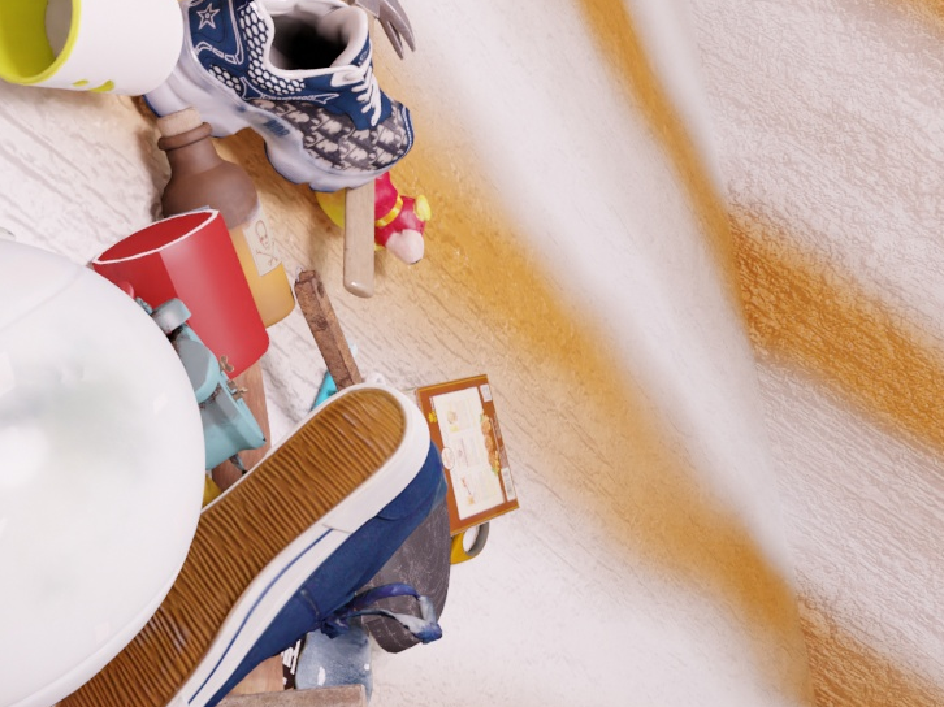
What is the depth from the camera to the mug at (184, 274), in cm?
77.6
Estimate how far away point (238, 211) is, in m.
0.81
